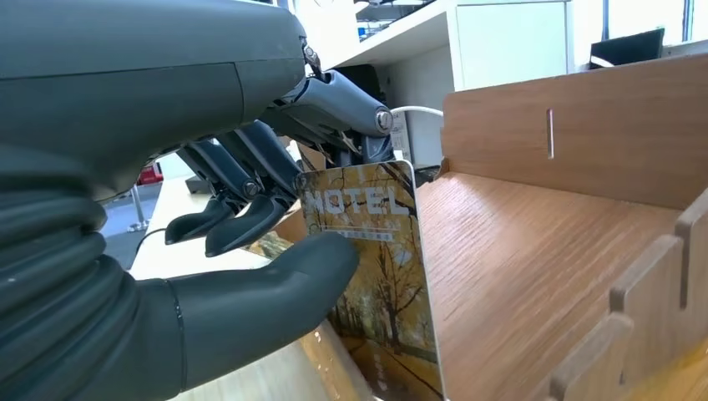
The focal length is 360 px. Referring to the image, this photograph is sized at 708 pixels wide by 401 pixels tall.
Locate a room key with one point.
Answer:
(376, 276)

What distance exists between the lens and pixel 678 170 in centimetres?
15.2

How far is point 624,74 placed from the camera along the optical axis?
16.1 cm

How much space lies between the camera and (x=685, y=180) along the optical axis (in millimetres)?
150
